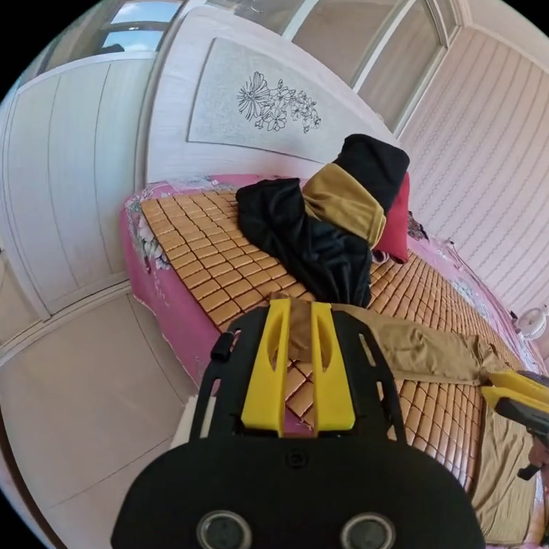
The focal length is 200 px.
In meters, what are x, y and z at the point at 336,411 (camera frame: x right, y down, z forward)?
(0.020, 0.046, 0.056)

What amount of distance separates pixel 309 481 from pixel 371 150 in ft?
2.133

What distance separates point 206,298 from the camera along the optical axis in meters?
0.263

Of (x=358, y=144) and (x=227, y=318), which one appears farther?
(x=358, y=144)

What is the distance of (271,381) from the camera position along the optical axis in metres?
0.069

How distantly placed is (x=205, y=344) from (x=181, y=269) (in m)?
0.115

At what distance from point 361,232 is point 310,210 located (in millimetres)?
126

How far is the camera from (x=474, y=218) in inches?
42.43

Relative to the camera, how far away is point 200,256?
0.317m

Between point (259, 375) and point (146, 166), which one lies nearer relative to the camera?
point (259, 375)

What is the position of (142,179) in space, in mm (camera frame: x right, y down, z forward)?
(-367, -267, 472)

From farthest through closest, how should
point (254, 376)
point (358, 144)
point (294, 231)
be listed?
point (358, 144), point (294, 231), point (254, 376)

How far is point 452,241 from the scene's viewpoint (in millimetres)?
1275

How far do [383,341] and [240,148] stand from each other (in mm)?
682

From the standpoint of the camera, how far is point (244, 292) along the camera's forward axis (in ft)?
0.956

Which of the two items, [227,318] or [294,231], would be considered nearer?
[227,318]

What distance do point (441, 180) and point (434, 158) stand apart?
204 millimetres

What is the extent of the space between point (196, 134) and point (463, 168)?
182.5 cm

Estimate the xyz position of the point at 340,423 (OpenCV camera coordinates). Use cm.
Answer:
(2.0, 4.8, 5.2)

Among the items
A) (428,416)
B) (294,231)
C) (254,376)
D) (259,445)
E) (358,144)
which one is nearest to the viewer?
(259,445)

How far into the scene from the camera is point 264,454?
42mm

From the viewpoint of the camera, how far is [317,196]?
1.526 ft

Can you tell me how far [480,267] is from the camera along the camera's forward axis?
1.126 m
